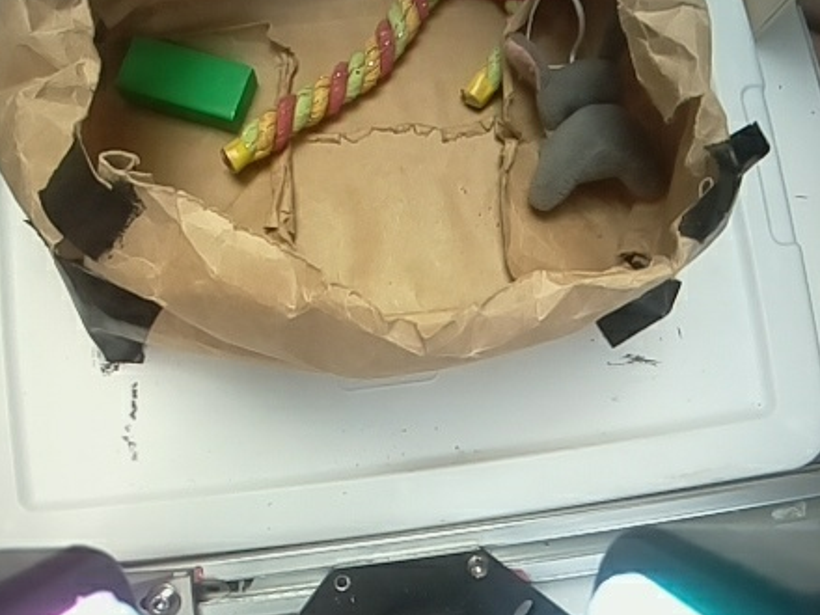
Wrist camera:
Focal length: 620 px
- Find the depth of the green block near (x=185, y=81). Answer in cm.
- I'd say 28.4 centimeters.
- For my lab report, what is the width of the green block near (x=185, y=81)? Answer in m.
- Close to 0.033 meters.
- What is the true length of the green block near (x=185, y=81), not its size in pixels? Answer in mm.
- 64 millimeters end to end.
